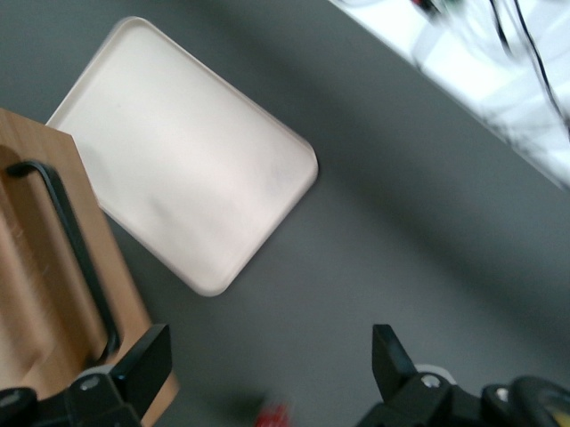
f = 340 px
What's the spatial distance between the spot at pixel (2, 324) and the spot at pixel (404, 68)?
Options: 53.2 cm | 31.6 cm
53.2 cm
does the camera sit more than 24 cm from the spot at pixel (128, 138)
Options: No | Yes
Yes
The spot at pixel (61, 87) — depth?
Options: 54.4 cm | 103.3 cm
54.4 cm
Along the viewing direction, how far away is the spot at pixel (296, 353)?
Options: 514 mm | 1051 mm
514 mm
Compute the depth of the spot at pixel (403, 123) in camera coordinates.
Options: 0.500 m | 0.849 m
0.500 m
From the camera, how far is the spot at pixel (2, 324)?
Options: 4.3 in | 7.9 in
7.9 in
